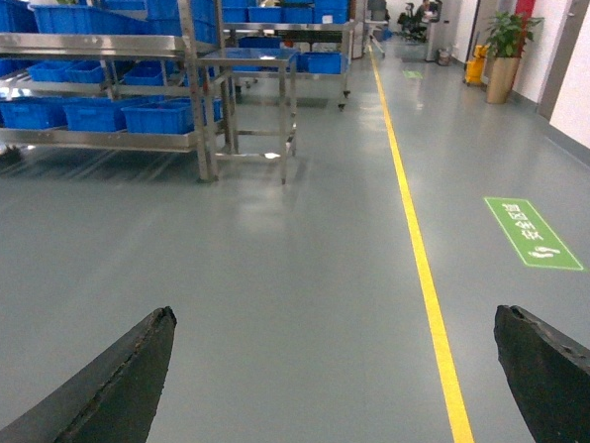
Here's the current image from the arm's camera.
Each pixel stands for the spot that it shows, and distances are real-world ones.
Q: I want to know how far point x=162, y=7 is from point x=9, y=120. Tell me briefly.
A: roughly 1.18 m
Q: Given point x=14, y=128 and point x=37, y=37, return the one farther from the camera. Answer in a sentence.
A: The farther one is point x=14, y=128.
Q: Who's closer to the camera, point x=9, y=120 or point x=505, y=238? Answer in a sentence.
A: Point x=505, y=238 is closer.
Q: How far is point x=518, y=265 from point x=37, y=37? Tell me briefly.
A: Approximately 2.70 m.
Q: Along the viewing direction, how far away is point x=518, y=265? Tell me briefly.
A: 1.80 m.
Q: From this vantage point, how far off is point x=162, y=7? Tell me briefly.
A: Approximately 2.51 m.
